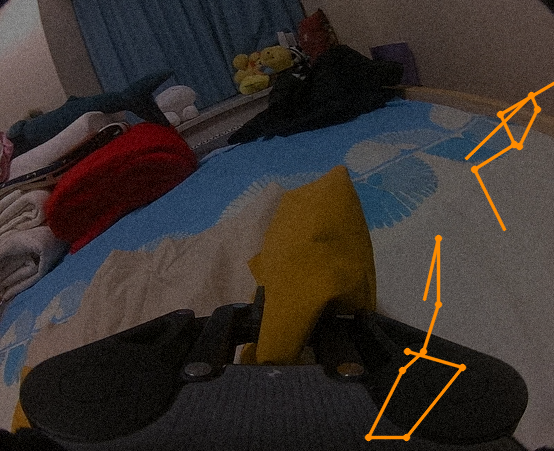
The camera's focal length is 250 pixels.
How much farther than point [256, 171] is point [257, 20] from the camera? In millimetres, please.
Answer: ~913 millimetres
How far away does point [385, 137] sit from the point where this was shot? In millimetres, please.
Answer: ~579 millimetres
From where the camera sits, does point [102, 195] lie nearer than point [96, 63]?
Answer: yes
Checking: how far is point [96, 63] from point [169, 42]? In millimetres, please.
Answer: ~600 millimetres
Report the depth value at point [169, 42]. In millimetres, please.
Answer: ~1478 millimetres
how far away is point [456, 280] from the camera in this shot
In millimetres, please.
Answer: ~218 millimetres
